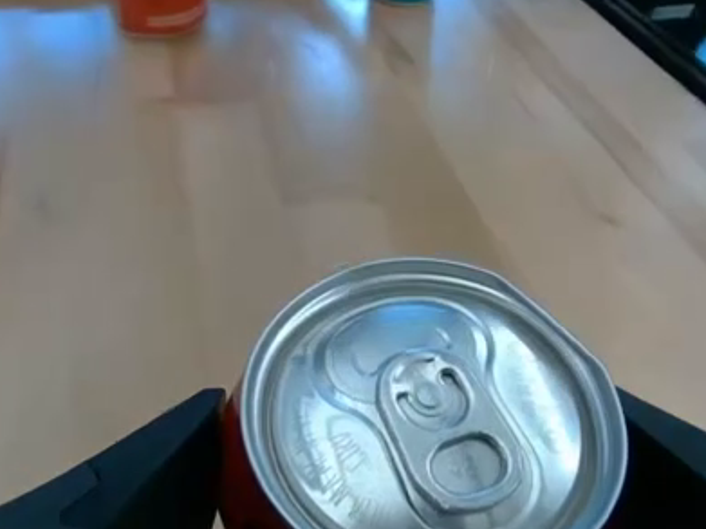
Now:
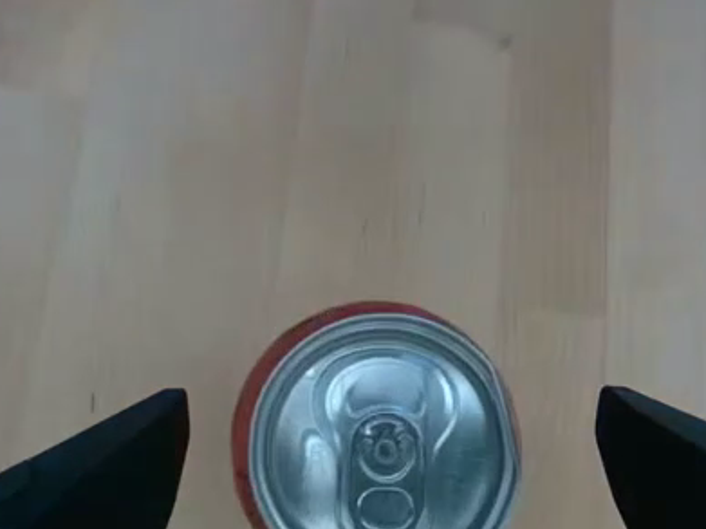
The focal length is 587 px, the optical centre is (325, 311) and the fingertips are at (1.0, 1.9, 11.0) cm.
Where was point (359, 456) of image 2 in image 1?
[399, 411]
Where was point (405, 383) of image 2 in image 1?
[411, 324]
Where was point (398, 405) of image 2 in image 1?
[415, 347]
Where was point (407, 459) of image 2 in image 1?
[460, 393]
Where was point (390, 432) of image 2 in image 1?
[422, 373]
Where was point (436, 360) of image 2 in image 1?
[435, 298]
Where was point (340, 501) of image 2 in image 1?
[404, 479]
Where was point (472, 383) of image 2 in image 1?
[485, 304]
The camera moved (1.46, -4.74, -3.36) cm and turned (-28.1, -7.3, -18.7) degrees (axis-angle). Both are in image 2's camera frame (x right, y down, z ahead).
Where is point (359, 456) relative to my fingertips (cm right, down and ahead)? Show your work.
Same point in image 1: (399, 411)
Lens distortion: small
Without the rotation = (399, 411) rotated by (28.1, 7.3, 18.7) degrees = (491, 153)
Parallax in y = 153 - 456 = -303 px
Pixels from centre = 153 - 311 = -158 px
Depth = (focal length * move down - pixels from centre * move ahead) / parallax = (587 * (-4.74) - (-158) * (-3.36)) / (-303) = (-2782.38 - 530.88) / (-303) = -3313.26 / (-303) = 10.9 cm
Right of the camera = (x - centre x) * depth / focal length = (359 - 325) * 10.9 / 587 = 0.6 cm
Down from the camera = (y - centre y) * depth / focal length = (456 - 311) * 10.9 / 587 = 2.7 cm
From the fingertips = (right, down, depth) - fingertips = (0.6, 2.7, 10.9) - (1.0, 1.9, 11.0) = (-0.4, 0.8, -0.1) cm
Between the fingers? yes
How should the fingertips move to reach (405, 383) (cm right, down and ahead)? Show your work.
Same point in image 1: (411, 324)
Lens distortion: small
Without the rotation = (411, 324) rotated by (28.1, 7.3, 18.7) degrees = (545, 62)
Parallax in y = 62 - 383 = -321 px
Pixels from centre = 62 - 311 = -249 px
Depth = (focal length * move down - pixels from centre * move ahead) / parallax = (587 * (-4.74) - (-249) * (-3.36)) / (-321) = (-2782.38 - 836.64) / (-321) = -3619.02 / (-321) = 11.3 cm
Right of the camera = (x - centre x) * depth / focal length = (405 - 325) * 11.3 / 587 = 1.5 cm
Down from the camera = (y - centre y) * depth / focal length = (383 - 311) * 11.3 / 587 = 1.4 cm
From the fingertips = (right, down, depth) - fingertips = (1.5, 1.4, 11.3) - (1.0, 1.9, 11.0) = (0.5, -0.5, 0.3) cm
Between the fingers? maybe
